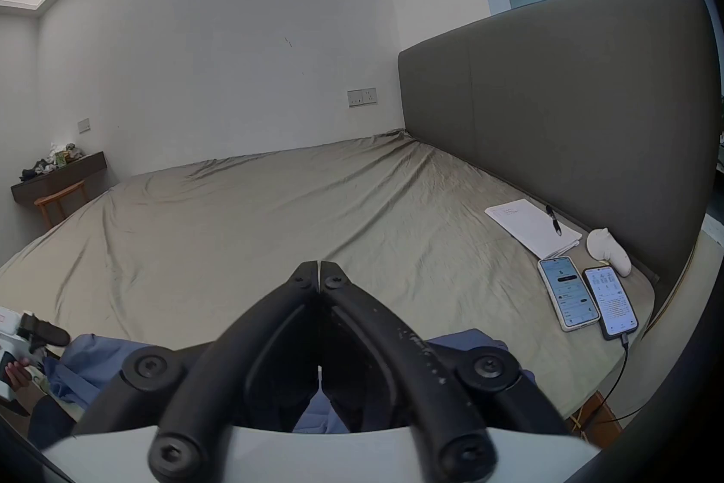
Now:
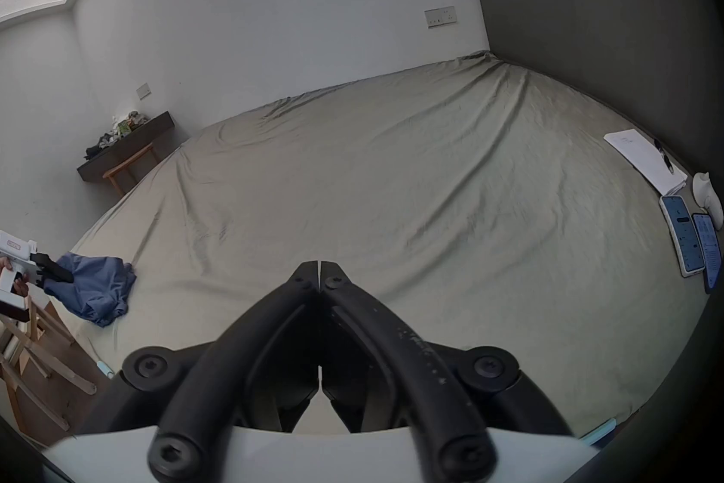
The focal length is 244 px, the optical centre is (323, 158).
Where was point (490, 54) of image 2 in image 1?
[405, 132]
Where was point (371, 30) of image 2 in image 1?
[296, 105]
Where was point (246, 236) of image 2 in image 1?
[153, 283]
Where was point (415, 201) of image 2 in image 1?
[289, 267]
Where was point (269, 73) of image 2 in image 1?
[200, 133]
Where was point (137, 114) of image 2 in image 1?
[74, 147]
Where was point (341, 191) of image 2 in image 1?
[233, 255]
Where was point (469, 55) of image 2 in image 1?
[385, 133]
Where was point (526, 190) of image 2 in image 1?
[387, 262]
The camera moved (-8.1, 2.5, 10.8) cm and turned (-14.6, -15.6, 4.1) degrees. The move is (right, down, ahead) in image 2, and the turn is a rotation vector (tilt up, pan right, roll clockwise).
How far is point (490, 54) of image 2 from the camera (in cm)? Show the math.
In image 1: (405, 132)
Lens distortion: too large to triangulate
Depth by eye ≈ 103.5 cm
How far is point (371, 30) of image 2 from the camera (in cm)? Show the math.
In image 1: (296, 105)
Lens distortion: too large to triangulate
Depth by eye ≈ 119.7 cm
